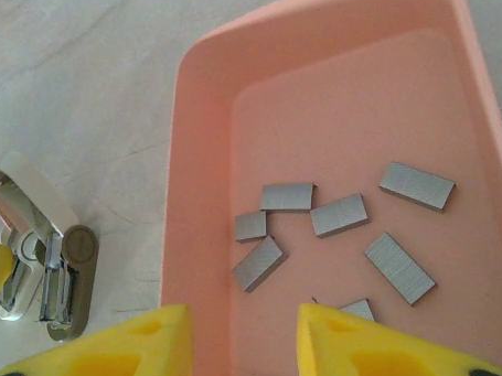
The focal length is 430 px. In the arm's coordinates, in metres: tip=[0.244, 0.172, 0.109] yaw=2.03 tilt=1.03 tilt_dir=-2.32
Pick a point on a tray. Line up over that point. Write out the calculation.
Tray: at (191, 163)
Going straight down, the gripper lands at: (368, 350)
Error right in the picture ≈ -0.064 m
Error up in the picture ≈ 0.084 m
Picture right, in the arm's axes = (cos(yaw), sin(yaw)) = (cos(2.03), sin(2.03)) = (-0.443, 0.896)
Picture up, in the arm's axes = (-sin(yaw), cos(yaw)) = (-0.896, -0.443)
Move = error right * picture right + error up * picture up = -0.064 * (-0.443, 0.896) + 0.084 * (-0.896, -0.443) = (-0.047, -0.095) m
Goal = tip + move = (0.244, 0.172) + (-0.047, -0.095) = (0.197, 0.077) m
Length of the move = sqrt((-0.047)^2 + (-0.095)^2) = 0.106 m
Lined up before the move (within 0.02 m)? 0.106 >= 0.02, so no
